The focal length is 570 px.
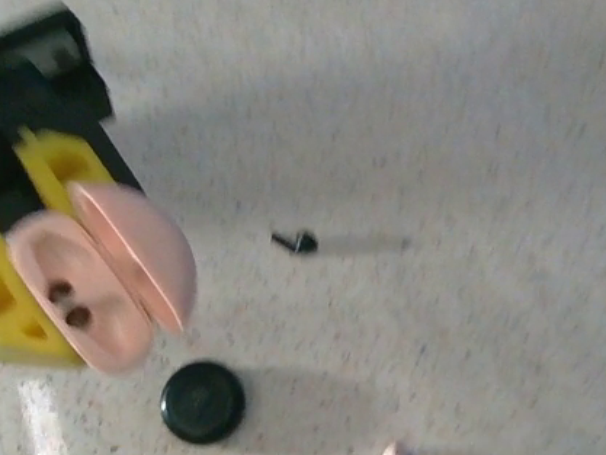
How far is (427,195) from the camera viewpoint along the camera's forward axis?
393 millimetres

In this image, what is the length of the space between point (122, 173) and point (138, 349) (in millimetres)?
55

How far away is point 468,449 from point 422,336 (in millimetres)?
70

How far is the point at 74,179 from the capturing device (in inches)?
6.84

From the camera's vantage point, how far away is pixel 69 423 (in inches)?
12.85

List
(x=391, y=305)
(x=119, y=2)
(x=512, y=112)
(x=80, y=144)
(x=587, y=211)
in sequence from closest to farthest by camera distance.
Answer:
(x=80, y=144) < (x=391, y=305) < (x=587, y=211) < (x=512, y=112) < (x=119, y=2)

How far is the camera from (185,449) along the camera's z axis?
0.317 m

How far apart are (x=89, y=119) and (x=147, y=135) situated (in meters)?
0.261

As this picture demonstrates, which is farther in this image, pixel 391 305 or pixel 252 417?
pixel 391 305

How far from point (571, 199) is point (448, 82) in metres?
0.126

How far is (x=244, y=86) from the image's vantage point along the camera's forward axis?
447mm

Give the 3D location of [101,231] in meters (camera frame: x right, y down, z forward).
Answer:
(-0.055, 0.001, 0.153)

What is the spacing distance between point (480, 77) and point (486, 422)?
0.255 m

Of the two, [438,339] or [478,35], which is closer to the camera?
[438,339]

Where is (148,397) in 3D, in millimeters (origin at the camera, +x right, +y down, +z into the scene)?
(-93, 103, 333)

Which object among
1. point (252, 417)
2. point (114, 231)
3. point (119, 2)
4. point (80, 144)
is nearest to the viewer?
point (114, 231)

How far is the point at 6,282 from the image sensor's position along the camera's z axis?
0.154 meters

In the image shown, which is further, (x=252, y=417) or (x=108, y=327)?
(x=252, y=417)

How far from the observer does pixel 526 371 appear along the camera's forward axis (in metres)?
0.333

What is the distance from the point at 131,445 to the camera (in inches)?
12.58

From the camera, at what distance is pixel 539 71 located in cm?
44.1

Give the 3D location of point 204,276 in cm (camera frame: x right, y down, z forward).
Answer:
(-6.5, 3.3, 37.0)

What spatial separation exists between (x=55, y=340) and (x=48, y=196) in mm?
42
